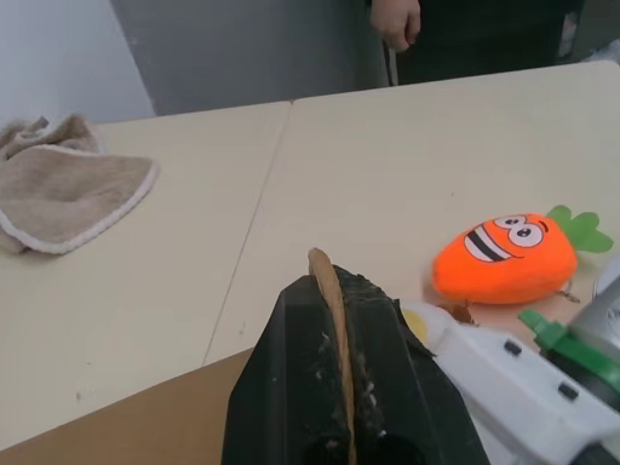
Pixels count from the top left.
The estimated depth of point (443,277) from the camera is 13 inches.
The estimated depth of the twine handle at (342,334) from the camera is 3 inches.
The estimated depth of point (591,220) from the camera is 14 inches.
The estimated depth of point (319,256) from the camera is 4 inches.
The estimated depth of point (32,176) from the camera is 22 inches.
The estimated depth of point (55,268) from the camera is 19 inches.
